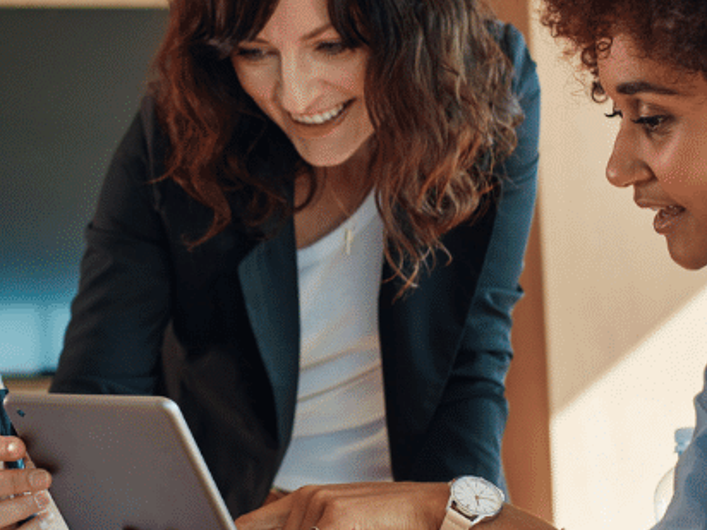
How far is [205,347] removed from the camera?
5.42 feet

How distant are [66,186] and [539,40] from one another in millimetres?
1053

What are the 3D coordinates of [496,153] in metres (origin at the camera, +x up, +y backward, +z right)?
(0.12, -1.61, 0.15)

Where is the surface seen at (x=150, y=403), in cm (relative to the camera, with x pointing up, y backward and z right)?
(-9, -101, -14)

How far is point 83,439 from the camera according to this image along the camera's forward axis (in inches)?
44.0

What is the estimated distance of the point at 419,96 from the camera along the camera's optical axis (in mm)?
1523

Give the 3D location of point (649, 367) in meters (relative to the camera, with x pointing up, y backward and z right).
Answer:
(-0.20, -2.96, 0.57)

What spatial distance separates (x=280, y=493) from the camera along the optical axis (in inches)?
62.8

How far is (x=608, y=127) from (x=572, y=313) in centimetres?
37

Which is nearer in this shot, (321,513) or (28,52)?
(321,513)

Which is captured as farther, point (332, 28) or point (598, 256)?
point (598, 256)

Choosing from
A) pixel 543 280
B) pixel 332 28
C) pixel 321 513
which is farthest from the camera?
pixel 543 280

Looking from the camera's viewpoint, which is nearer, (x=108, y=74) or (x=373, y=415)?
(x=373, y=415)

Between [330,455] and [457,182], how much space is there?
1.08ft

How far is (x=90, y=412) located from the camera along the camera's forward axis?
1075 mm

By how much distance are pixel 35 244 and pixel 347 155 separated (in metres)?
1.75

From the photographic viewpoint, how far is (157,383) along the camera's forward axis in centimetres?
173

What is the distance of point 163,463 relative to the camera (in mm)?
1051

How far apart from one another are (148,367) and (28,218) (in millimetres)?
1657

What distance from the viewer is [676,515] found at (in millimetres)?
1261

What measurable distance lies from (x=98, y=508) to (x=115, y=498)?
4 centimetres

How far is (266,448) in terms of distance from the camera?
1584mm

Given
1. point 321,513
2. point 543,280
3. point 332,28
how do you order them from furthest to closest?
point 543,280 → point 332,28 → point 321,513
